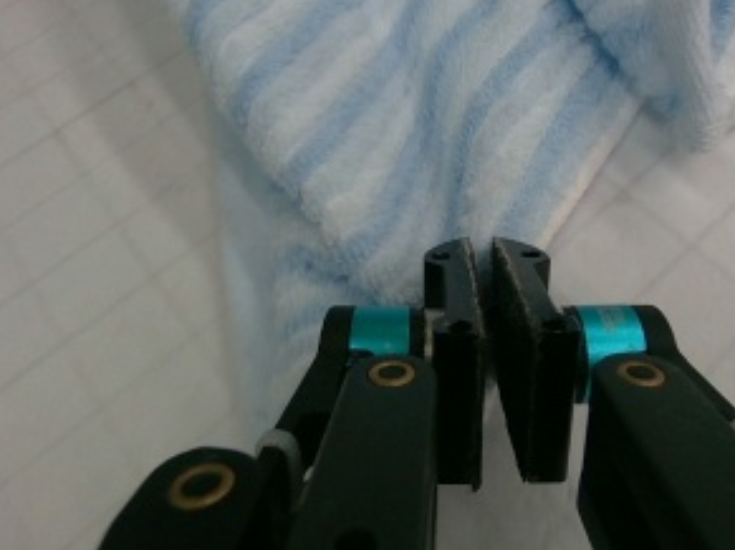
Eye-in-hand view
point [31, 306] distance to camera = 13.7 cm.
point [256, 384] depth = 11.4 cm.
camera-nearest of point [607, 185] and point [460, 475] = Point [460, 475].
